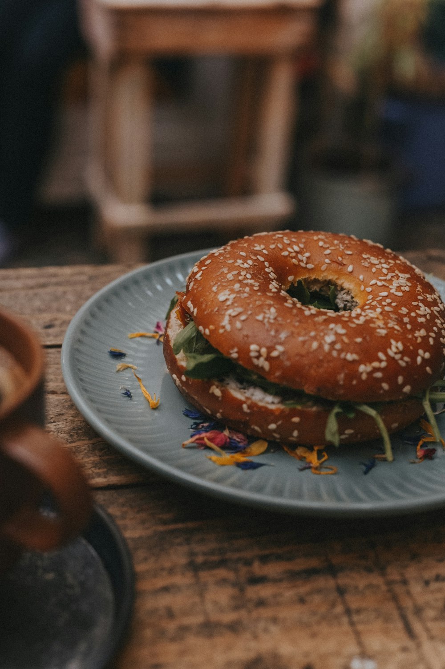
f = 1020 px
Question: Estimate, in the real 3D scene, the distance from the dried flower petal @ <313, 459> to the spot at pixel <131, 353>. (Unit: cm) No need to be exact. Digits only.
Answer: 11

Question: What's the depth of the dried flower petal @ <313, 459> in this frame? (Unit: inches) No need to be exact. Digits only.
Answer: 16

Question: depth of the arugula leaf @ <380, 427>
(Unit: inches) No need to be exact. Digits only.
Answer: 16

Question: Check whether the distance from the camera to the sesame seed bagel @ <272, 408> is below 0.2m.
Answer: No

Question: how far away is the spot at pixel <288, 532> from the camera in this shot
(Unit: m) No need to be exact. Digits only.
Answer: 0.39

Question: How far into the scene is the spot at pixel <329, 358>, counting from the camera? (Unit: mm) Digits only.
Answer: 409

